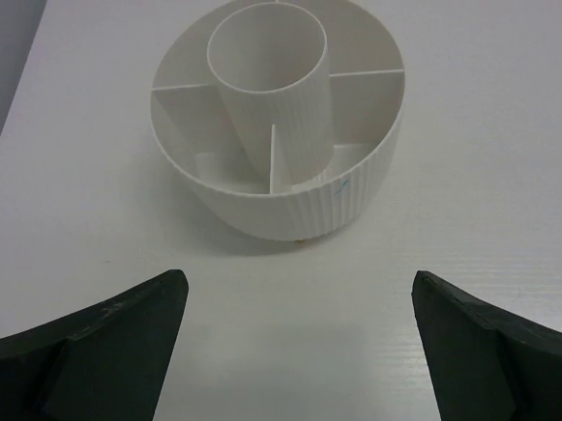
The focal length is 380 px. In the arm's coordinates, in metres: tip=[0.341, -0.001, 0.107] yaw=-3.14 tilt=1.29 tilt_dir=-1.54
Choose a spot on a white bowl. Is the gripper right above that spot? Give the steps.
White bowl: pixel (274, 208)
Spot straight below the gripper: (318, 326)
Offset right in the image ≈ -0.019 m
Offset up in the image ≈ 0.052 m
Image right, in the arm's axes = (cos(yaw), sin(yaw)) = (cos(-3.14), sin(-3.14)) = (-1.000, -0.002)
Image up, in the arm's axes = (-sin(yaw), cos(yaw)) = (0.002, -1.000)
Move = offset right × image right + offset up × image up = -0.019 × (-1.000, -0.002) + 0.052 × (0.002, -1.000) = (0.019, -0.052) m
Goal = tip + move = (0.341, -0.001) + (0.019, -0.052) = (0.360, -0.053) m
Length of the move = √(0.019² + (-0.052)²) = 0.055 m
Lined up (within 0.02 m)? 0.055 ≥ 0.02, so no
